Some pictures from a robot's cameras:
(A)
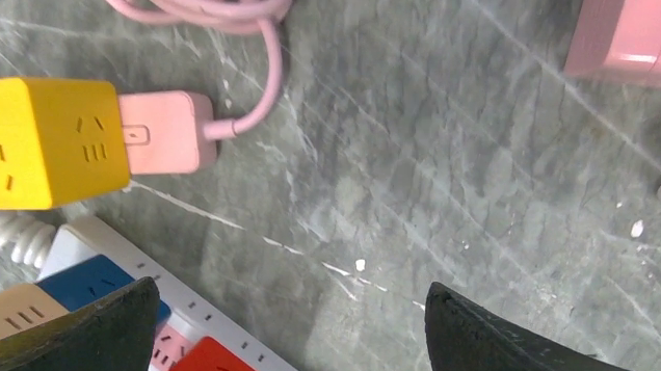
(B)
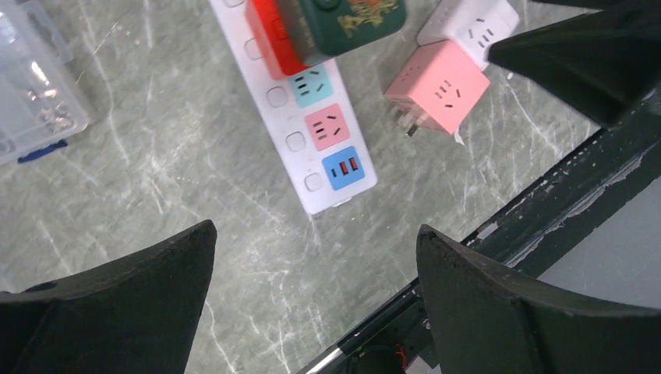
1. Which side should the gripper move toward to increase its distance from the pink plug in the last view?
left
